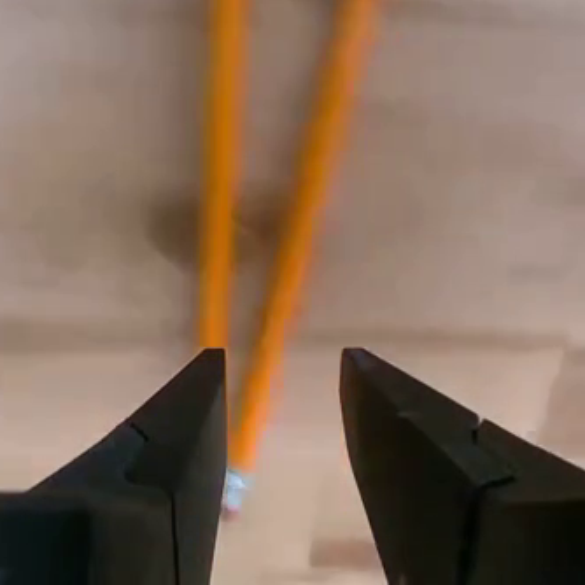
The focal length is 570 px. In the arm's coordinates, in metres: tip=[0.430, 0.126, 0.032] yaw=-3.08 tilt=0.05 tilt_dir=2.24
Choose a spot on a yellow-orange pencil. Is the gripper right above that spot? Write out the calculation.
Yellow-orange pencil: pixel (326, 126)
Where the gripper would land: (277, 291)
Offset right in the picture ≈ 0.010 m
Offset up in the picture ≈ 0.040 m
Picture right, in the arm's axes = (cos(yaw), sin(yaw)) = (cos(-3.08), sin(-3.08)) = (-0.998, -0.062)
Picture up, in the arm's axes = (-sin(yaw), cos(yaw)) = (0.062, -0.998)
Move = offset right * picture right + offset up * picture up = 0.010 * (-0.998, -0.062) + 0.040 * (0.062, -0.998) = (-0.008, -0.041) m
New position = tip + move = (0.430, 0.126) + (-0.008, -0.041) = (0.422, 0.085) m
Distance to move = sqrt((-0.008)^2 + (-0.041)^2) = 0.042 m
Lined up (within 0.02 m)? 0.042 >= 0.02, so no
